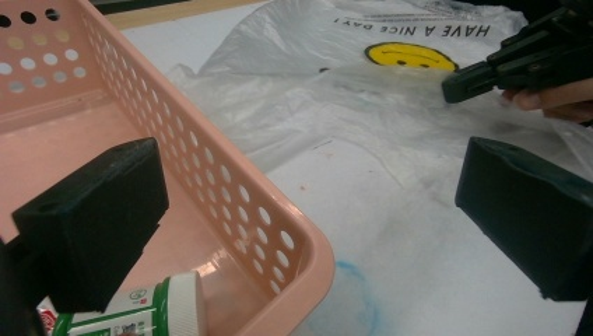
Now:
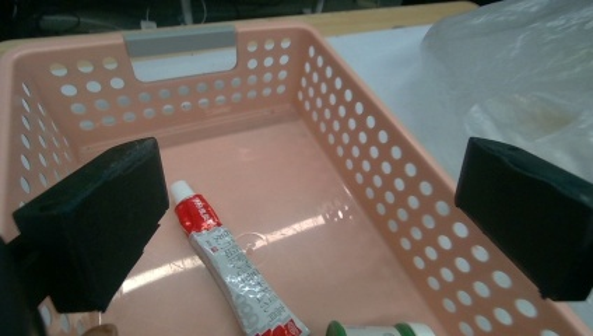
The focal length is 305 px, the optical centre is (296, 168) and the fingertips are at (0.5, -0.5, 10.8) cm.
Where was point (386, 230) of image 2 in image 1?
[198, 200]
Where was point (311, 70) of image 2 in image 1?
[99, 48]
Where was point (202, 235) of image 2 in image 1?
out of view
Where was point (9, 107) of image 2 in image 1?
out of view
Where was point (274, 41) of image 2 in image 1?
[35, 13]
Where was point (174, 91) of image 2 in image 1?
out of view
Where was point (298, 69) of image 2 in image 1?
[88, 46]
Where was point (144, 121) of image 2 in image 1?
out of view
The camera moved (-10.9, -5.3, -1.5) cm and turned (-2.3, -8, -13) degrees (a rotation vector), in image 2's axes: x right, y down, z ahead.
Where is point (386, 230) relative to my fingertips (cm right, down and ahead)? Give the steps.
Match in image 1: (198, 200)
Lens distortion: small
Corrected for the turn = (198, 200) rotated by (2.3, 8, 13) degrees = (240, 170)
Parallax in x = 240 - 386 = -146 px
Pixels from centre = 240 - 296 = -56 px
Depth = (focal length * move right - pixels from centre * move ahead) / parallax = (305 * (-10.9) - (-56) * (-1.5)) / (-146) = (-3324.5 - 84) / (-146) = -3408.5 / (-146) = 23.3 cm
Right of the camera = (x - centre x) * depth / focal length = (386 - 296) * 23.3 / 305 = 6.9 cm
Down from the camera = (y - centre y) * depth / focal length = (230 - 168) * 23.3 / 305 = 4.7 cm
From the fingertips = (right, down, depth) - fingertips = (6.9, 4.7, 23.3) - (0.5, -0.5, 10.8) = (6.4, 5.2, 12.5) cm
Between the fingers? no
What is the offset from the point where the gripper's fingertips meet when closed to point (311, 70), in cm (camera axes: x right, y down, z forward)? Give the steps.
Match in image 1: (99, 48)
Lens distortion: small
Corrected for the turn = (99, 48) rotated by (2.3, 8, 13) degrees = (182, 8)
Parallax in x = 182 - 311 = -129 px
Pixels from centre = 182 - 296 = -114 px
Depth = (focal length * move right - pixels from centre * move ahead) / parallax = (305 * (-10.9) - (-114) * (-1.5)) / (-129) = (-3324.5 - 171) / (-129) = -3495.5 / (-129) = 27.1 cm
Right of the camera = (x - centre x) * depth / focal length = (311 - 296) * 27.1 / 305 = 1.3 cm
Down from the camera = (y - centre y) * depth / focal length = (70 - 168) * 27.1 / 305 = -8.7 cm
From the fingertips = (right, down, depth) - fingertips = (1.3, -8.7, 27.1) - (0.5, -0.5, 10.8) = (0.8, -8.2, 16.3) cm
Between the fingers? no
